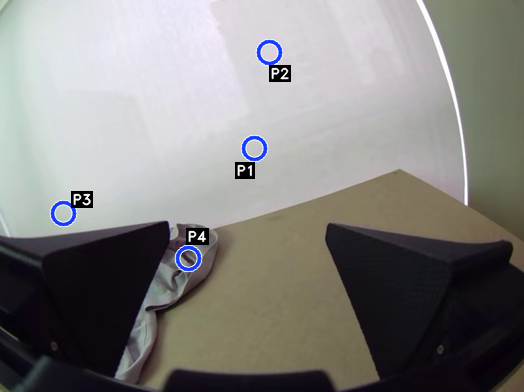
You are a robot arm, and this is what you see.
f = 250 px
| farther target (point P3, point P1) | Point P3 |
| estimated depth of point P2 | 506 millimeters |
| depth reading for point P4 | 459 millimeters |
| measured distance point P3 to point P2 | 826 millimeters |
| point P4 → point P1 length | 288 millimeters |
